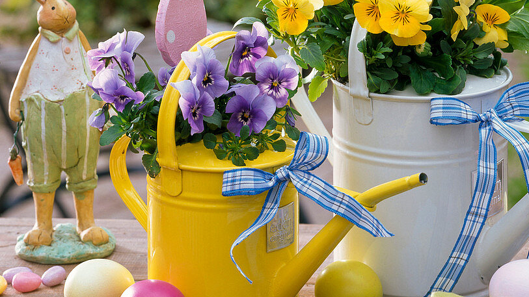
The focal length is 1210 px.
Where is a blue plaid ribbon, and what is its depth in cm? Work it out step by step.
Pixel: (486, 167)
Endpoints: (451, 290), (512, 86)
Size in pixels = sqrt((512 - 451)^2 + (290 - 86)^2) = 213 px
Real size ≈ 14.8 cm
Distance = focal length * real size / size in pixels = 1210 * 14.8 / 213 = 84.1 cm
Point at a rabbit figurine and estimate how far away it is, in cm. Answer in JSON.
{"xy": [56, 106], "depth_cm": 89.5}
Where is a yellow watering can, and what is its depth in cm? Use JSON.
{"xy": [219, 223], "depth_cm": 81.8}
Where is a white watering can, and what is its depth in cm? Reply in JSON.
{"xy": [449, 174], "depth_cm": 85.1}
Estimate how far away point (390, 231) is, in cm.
86.0
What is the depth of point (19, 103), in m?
0.900
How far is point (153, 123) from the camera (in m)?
0.828
